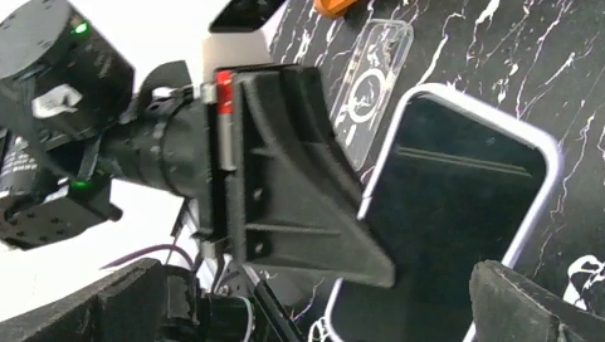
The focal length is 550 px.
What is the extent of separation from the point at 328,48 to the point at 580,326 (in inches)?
22.98

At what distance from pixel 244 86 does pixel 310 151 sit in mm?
49

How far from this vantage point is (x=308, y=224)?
0.885 feet

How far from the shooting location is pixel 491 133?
0.215 metres

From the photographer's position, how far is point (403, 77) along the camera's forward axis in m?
0.512

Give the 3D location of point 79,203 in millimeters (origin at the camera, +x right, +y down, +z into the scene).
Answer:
(-131, 20, 333)

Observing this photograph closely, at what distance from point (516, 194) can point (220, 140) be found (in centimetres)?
14.0

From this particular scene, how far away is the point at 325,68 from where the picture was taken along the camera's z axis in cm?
63.6

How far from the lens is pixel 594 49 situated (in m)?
0.350

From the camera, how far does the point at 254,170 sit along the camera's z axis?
0.271m

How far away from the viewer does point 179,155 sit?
29.2cm

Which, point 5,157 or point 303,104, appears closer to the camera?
point 303,104

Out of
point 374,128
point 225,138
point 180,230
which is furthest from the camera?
point 180,230

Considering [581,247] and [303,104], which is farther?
[581,247]

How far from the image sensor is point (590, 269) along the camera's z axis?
0.309 metres

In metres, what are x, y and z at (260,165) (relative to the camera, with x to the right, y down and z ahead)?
(-0.020, -0.002, 0.271)

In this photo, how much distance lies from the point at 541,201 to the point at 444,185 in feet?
0.136

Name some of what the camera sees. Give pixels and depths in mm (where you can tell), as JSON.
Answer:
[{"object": "cased phone", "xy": [445, 240], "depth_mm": 238}, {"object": "clear case", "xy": [372, 88]}]
